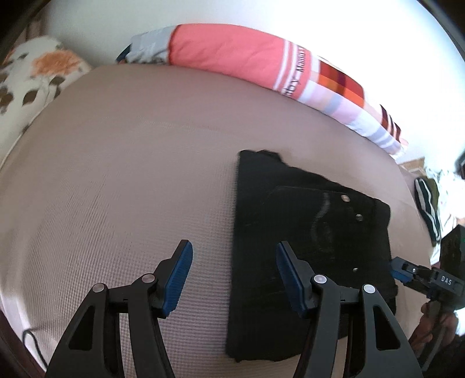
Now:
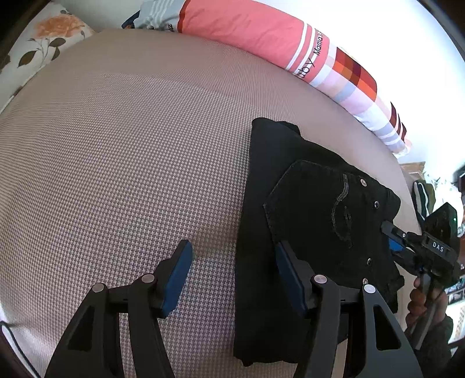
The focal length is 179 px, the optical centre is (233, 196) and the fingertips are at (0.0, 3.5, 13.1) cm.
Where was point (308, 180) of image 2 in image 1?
[288, 202]
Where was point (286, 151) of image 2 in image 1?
[268, 179]
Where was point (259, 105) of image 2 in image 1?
[245, 135]
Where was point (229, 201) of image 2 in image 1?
[220, 226]
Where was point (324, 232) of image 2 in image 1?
[306, 245]
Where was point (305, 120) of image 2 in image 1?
[293, 140]
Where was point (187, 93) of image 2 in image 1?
[177, 132]
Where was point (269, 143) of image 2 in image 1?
[252, 173]
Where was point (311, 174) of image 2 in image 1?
[291, 196]
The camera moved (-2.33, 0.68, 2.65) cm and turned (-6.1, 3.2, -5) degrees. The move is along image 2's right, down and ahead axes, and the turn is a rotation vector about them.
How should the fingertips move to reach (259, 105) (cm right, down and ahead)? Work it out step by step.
Match in image 1: (245, 135)
Lens distortion: too large to triangulate
Depth by eye ~ 23.1 cm
Right of the camera ~ 3.8 cm
Down from the camera ~ -13.0 cm
Offset = (right, down, depth) - fingertips = (3.8, -13.0, 23.1) - (0.0, 3.5, 13.1) = (3.8, -16.5, 10.0) cm
If I closed now, would that point be between the fingertips? no
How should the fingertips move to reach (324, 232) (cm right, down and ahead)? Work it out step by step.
Match in image 1: (306, 245)
Lens distortion: too large to triangulate
Depth by eye ~ 12.6 cm
Right of the camera ~ 7.2 cm
Down from the camera ~ 2.8 cm
Offset = (right, down, depth) - fingertips = (7.2, 2.8, 12.6) - (0.0, 3.5, 13.1) = (7.2, -0.7, -0.5) cm
If I closed now, would that point be between the fingertips? no
